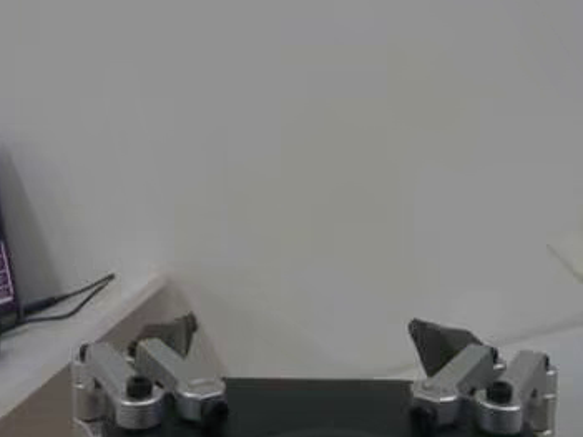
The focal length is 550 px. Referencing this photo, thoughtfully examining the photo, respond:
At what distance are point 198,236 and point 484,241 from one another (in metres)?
0.346

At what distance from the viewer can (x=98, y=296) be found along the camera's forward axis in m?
0.658

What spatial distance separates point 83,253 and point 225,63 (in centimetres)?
31.5

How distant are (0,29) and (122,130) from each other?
21.8cm

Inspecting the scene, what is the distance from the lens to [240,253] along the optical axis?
0.690m

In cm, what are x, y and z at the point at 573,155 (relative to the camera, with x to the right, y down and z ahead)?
(31.0, -7.0, 60.0)

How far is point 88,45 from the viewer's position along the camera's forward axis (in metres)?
0.685

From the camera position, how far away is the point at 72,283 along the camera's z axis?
0.740 m

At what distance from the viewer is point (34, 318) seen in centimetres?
66.0

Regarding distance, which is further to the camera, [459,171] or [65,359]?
[459,171]

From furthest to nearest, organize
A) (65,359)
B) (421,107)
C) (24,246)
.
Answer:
(24,246) > (421,107) > (65,359)

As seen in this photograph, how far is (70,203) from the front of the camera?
723 mm

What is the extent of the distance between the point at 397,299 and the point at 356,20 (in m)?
0.331

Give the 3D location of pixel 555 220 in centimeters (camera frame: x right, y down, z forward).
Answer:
(29.5, 0.1, 61.5)

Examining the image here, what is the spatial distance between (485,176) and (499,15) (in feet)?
0.582

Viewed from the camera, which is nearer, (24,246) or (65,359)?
(65,359)

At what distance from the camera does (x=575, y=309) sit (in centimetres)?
62.6

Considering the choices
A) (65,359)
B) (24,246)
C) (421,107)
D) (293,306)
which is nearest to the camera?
(65,359)

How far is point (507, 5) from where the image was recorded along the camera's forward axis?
0.587m

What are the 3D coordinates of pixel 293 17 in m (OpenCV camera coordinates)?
(0.002, -0.236, 0.632)

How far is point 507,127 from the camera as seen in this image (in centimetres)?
60.8

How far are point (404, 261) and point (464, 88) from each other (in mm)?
210

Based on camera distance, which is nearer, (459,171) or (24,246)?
(459,171)
